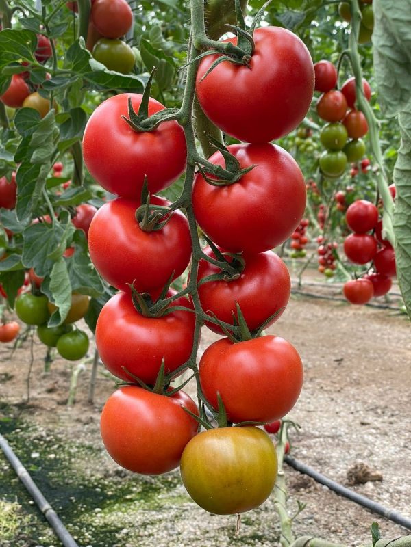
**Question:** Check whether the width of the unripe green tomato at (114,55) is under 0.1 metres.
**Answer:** yep

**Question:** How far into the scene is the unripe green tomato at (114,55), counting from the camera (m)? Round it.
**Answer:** 1.3 metres

